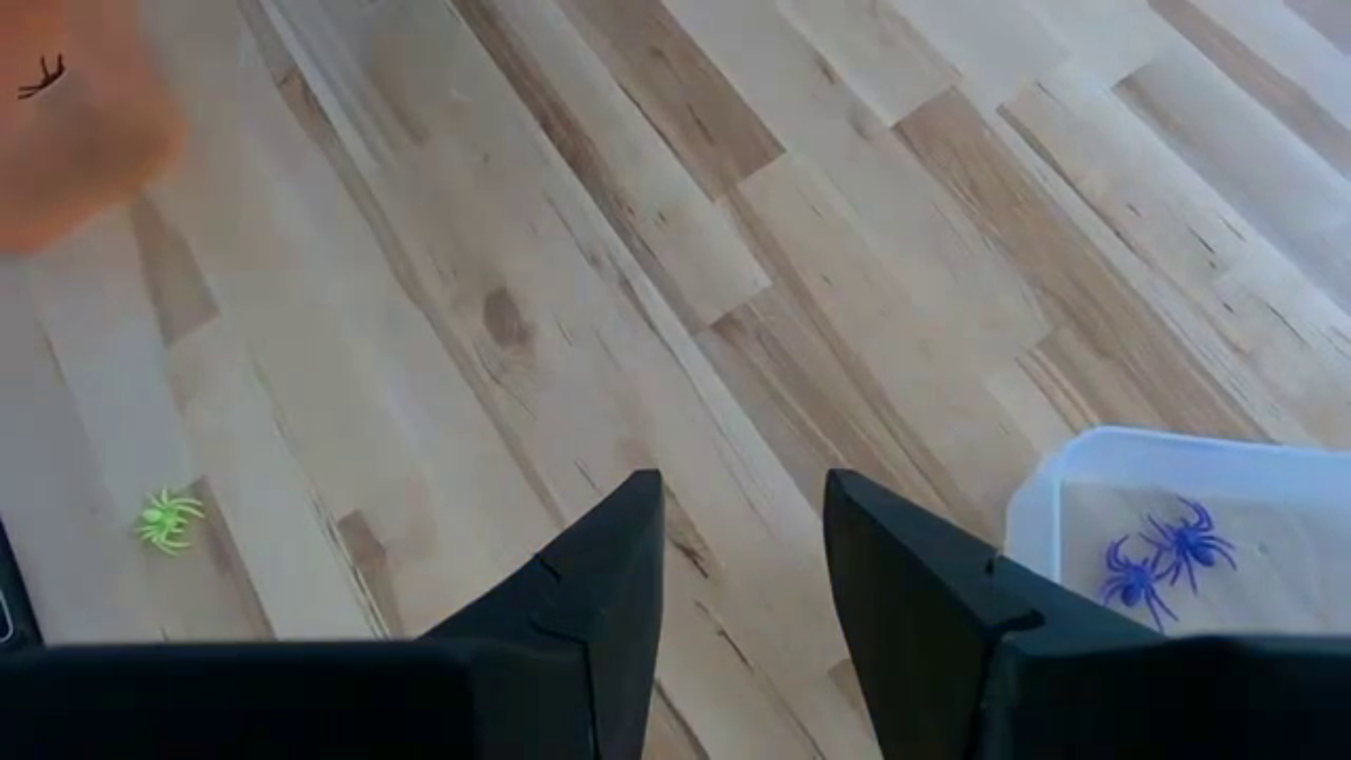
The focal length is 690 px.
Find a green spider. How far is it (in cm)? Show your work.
Location: (172, 509)
Endpoints: (156, 548), (181, 495)
Size in the image = √((181 − 156)² + (548 − 495)²) = 59 px
Physical size ≈ 2.6 cm
Distance = focal length × physical size / size in the image = 690 × 2.6 / 59 = 30.4 cm
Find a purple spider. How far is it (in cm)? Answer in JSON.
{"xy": [1128, 587], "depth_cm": 25.8}
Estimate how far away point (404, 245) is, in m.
0.33
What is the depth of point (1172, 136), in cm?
30.3
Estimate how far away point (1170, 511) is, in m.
0.26
